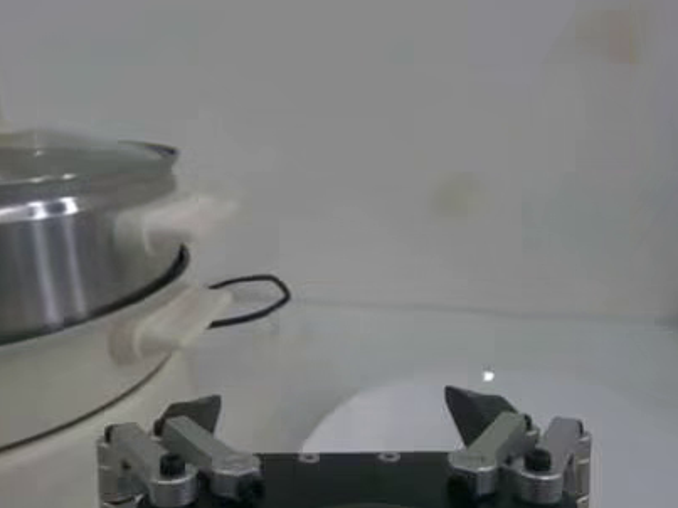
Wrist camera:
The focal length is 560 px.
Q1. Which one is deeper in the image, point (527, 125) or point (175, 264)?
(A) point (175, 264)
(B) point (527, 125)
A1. B

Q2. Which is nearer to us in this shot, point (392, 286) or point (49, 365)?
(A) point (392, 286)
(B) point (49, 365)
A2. B

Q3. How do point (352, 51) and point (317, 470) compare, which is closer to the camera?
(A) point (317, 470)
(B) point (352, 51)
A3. A

